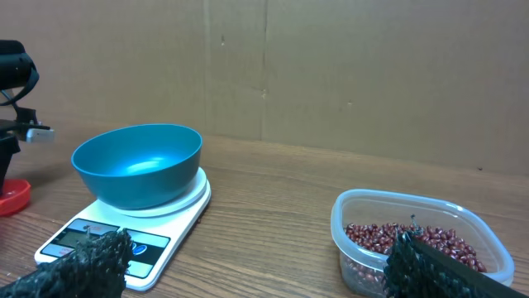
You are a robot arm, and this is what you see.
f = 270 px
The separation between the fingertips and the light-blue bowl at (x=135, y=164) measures forty centimetres.
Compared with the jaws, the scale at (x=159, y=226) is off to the left.
